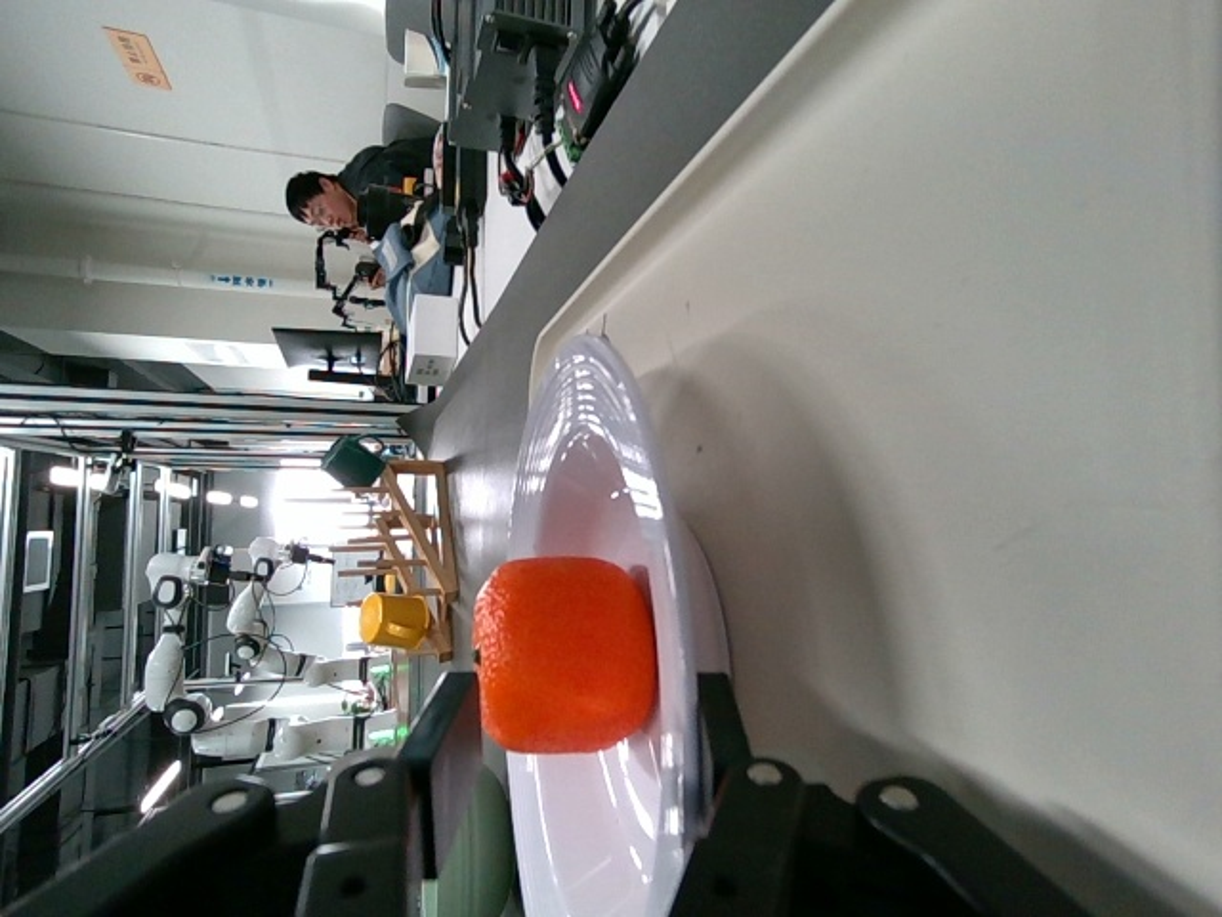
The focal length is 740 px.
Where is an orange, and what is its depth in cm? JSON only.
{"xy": [566, 658], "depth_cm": 22.7}
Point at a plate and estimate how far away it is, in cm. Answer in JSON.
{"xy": [608, 820], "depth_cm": 26.5}
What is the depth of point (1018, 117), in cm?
11.8
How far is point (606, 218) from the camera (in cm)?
34.8
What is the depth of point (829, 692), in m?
0.162
